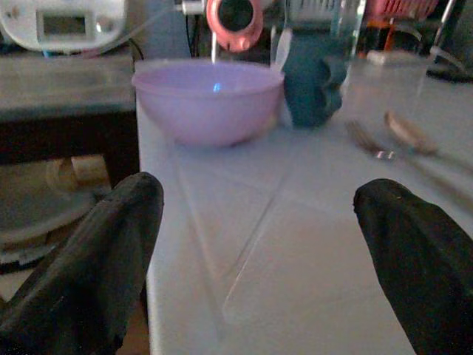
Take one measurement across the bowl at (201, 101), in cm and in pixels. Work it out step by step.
True size ≈ 12.4 cm
Edge pixels: (138, 98), (276, 106)
Size in pixels = sqrt((276 - 138)^2 + (106 - 98)^2) = 138 px
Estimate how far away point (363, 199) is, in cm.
9.6
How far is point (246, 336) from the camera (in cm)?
12.7
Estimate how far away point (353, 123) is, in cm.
33.4
